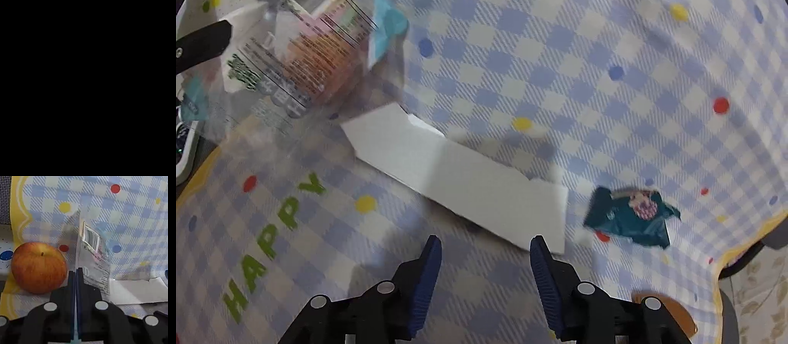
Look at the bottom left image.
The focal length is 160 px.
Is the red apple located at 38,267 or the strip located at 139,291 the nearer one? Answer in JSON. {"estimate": "red apple"}
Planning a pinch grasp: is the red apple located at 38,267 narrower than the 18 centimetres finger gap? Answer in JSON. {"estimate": true}
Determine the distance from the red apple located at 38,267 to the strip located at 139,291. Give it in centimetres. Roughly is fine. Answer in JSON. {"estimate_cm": 19}
